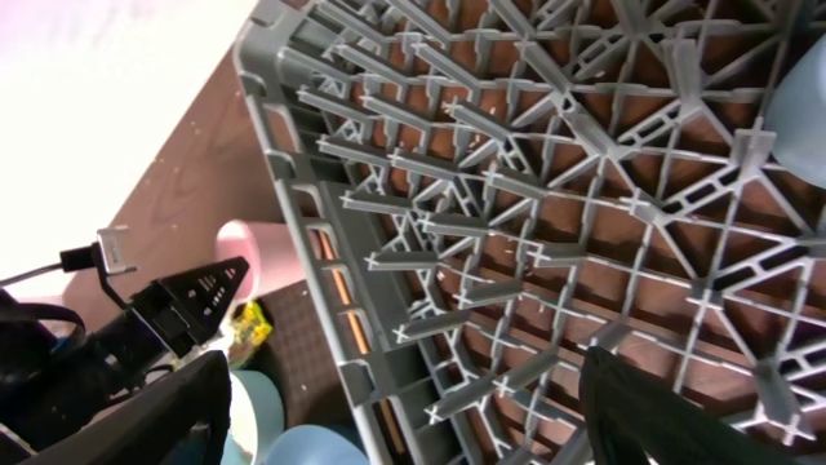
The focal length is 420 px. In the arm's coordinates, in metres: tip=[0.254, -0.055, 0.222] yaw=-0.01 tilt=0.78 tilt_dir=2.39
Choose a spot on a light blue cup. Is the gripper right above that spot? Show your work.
Light blue cup: pixel (795, 114)
Spot straight below the gripper: (613, 301)
Offset right in the image ~ 0.086 m
Offset up in the image ~ 0.090 m
Image right, in the arm's axes = (cos(yaw), sin(yaw)) = (cos(-0.01), sin(-0.01)) = (1.000, -0.010)
Image up, in the arm's axes = (-sin(yaw), cos(yaw)) = (0.010, 1.000)
Move = offset right * image right + offset up * image up = 0.086 * (1.000, -0.010) + 0.090 * (0.010, 1.000) = (0.087, 0.089) m
New position = tip + move = (0.254, -0.055) + (0.087, 0.089) = (0.341, 0.034) m
Length of the move = sqrt(0.087**2 + 0.089**2) = 0.124 m
Lined up (within 0.02 m)? 0.124 >= 0.02, so no
